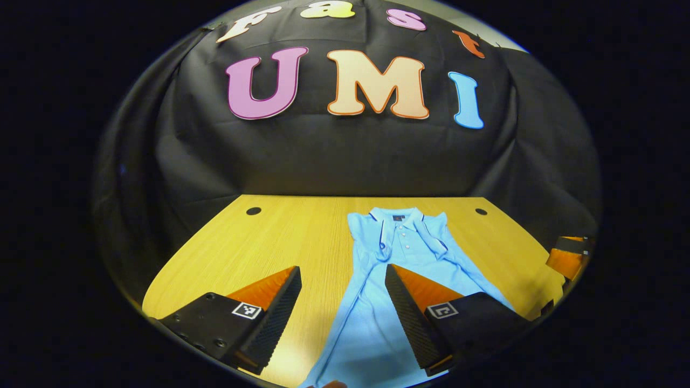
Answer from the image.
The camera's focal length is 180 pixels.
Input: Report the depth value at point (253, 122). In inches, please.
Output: 18.4 in.
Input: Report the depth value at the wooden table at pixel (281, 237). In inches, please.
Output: 15.7 in.
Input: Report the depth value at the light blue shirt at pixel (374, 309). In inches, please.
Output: 8.6 in.
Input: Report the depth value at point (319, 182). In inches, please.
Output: 23.6 in.
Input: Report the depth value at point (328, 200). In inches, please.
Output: 23.4 in.
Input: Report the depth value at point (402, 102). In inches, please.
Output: 17.8 in.
